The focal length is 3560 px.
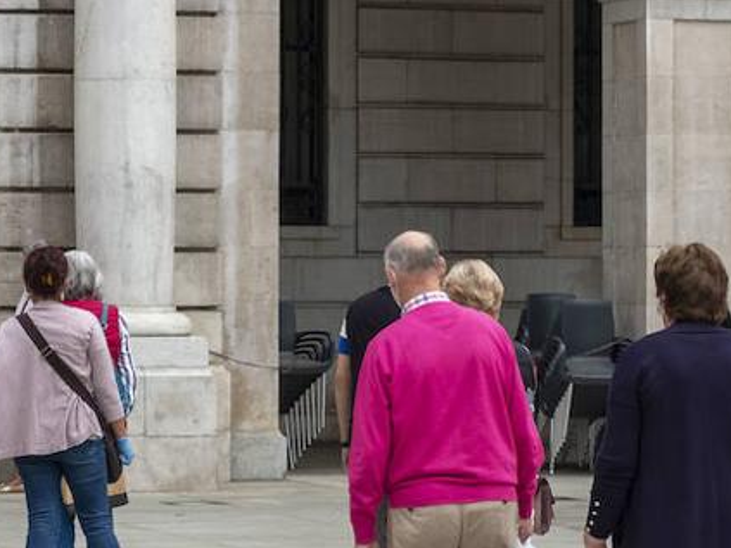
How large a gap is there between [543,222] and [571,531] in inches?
349

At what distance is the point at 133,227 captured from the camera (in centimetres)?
2242

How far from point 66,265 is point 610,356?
390 inches

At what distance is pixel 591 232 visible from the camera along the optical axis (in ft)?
93.3

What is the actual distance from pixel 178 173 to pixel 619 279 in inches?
131

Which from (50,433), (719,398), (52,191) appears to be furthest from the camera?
(52,191)

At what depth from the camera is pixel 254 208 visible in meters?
23.4

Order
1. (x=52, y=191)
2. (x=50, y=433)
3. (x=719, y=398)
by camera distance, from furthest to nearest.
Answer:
(x=52, y=191) > (x=50, y=433) > (x=719, y=398)

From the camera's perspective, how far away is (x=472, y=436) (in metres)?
10.4

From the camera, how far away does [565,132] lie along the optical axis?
2839 cm

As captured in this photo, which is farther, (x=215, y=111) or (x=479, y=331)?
(x=215, y=111)

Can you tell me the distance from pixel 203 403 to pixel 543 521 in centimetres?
1089

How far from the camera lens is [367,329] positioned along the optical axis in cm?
1432

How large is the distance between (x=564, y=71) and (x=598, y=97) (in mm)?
412

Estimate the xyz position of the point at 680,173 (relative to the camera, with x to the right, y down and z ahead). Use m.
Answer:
(2.10, -0.67, 24.02)

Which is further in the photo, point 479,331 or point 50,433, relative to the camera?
point 50,433

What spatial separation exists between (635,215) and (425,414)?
13802 millimetres

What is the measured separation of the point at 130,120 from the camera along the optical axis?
2235 centimetres

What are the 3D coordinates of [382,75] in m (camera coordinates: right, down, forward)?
(0.13, -1.55, 27.87)

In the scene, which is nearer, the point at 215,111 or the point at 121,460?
the point at 121,460

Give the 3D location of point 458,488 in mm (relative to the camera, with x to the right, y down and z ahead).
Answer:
(271, 624, 10402)

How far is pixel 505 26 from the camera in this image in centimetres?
2826

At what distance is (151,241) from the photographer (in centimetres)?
2247
